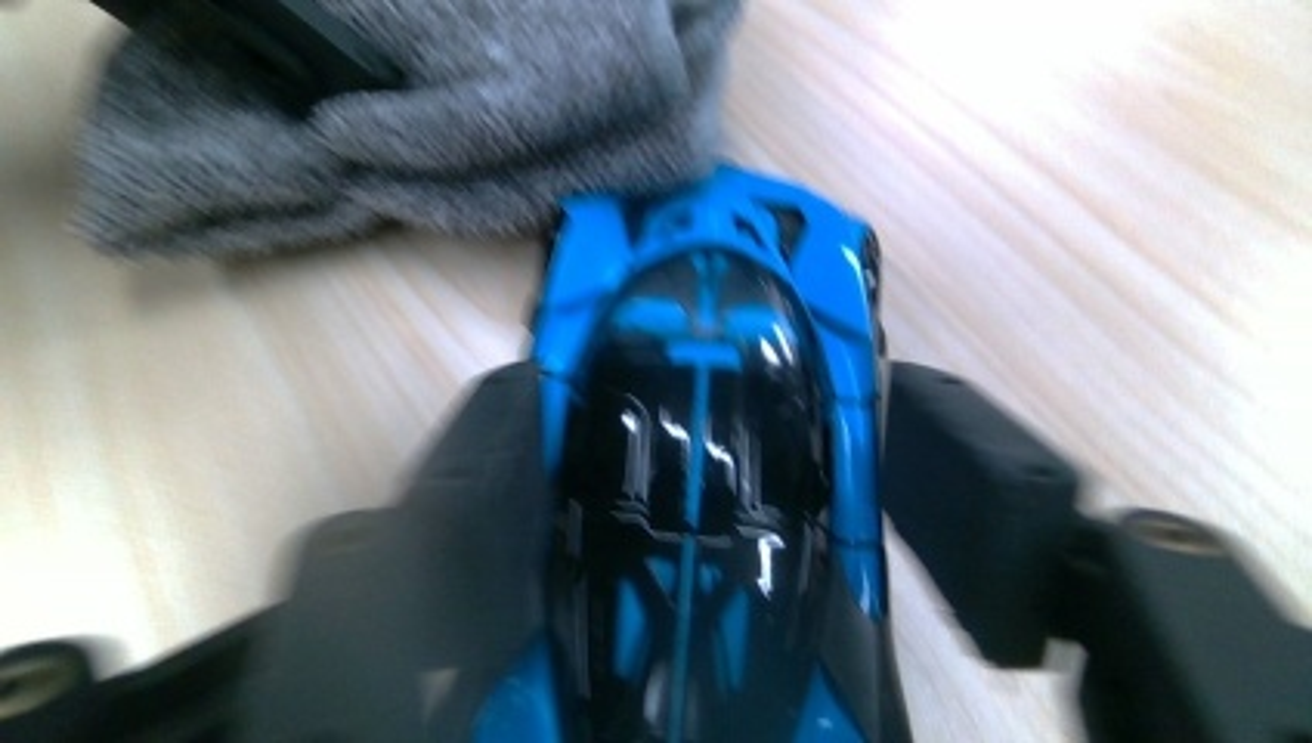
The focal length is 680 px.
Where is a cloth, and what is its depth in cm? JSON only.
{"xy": [385, 106], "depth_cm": 13.9}
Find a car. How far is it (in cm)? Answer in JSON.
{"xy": [703, 419], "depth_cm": 10.2}
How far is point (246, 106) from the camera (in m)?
0.144
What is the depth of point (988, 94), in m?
0.185
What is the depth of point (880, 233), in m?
0.163
